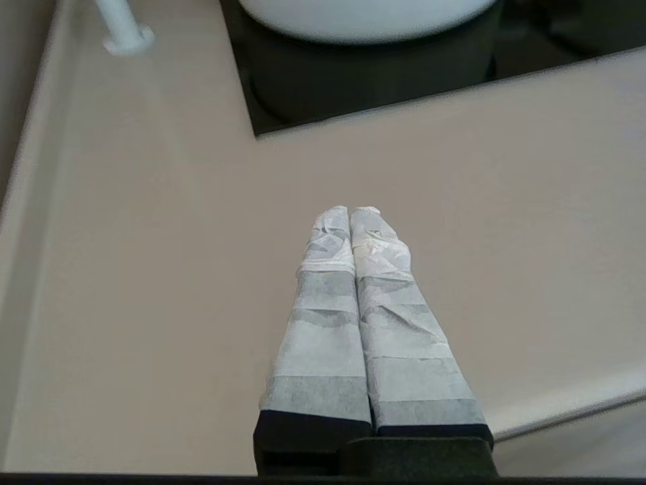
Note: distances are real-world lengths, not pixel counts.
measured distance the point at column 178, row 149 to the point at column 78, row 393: 21.1 cm.
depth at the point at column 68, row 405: 25.0 cm.
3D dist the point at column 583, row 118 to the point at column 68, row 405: 42.3 cm.
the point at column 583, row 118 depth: 35.8 cm.
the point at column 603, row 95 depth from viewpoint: 37.3 cm.
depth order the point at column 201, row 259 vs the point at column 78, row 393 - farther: The point at column 201, row 259.
